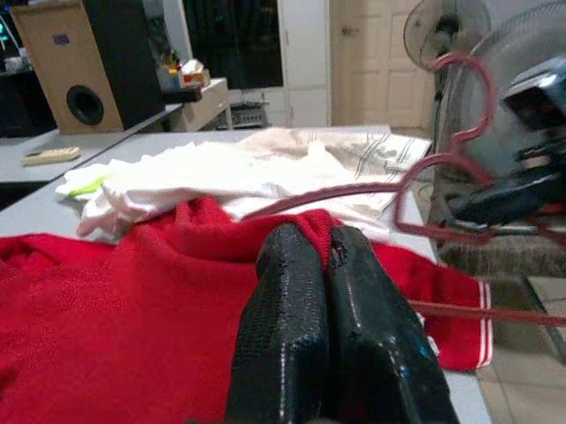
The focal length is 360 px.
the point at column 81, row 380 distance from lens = 24.4 centimeters
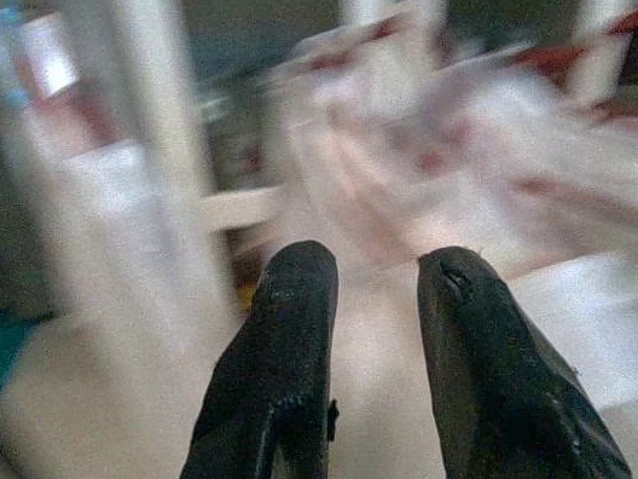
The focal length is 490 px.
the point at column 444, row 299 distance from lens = 7.6 centimeters
